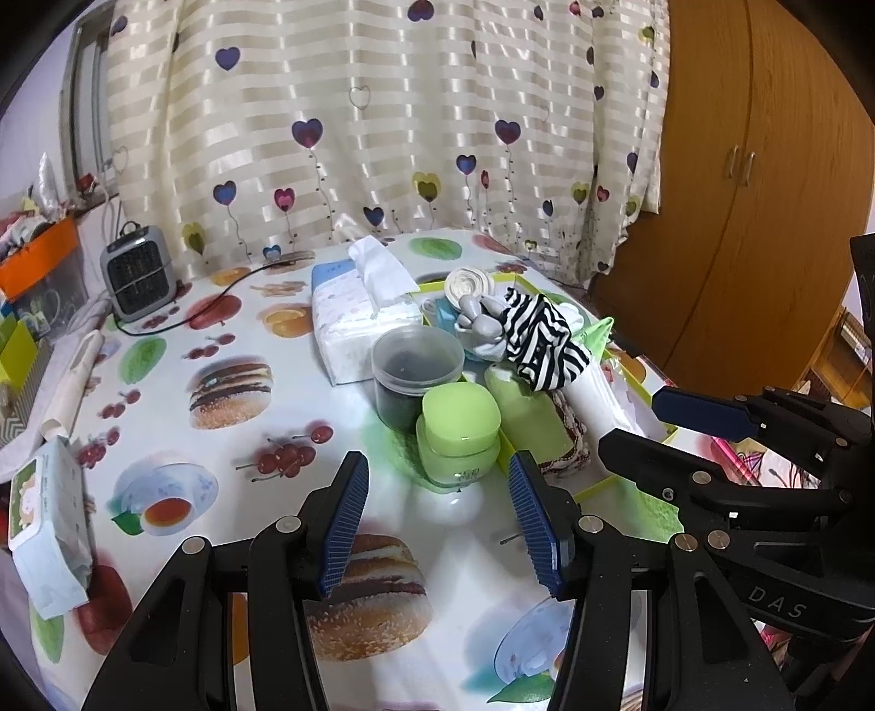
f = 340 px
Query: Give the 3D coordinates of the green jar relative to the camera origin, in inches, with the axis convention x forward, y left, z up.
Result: (8.0, -0.6, -1.2)
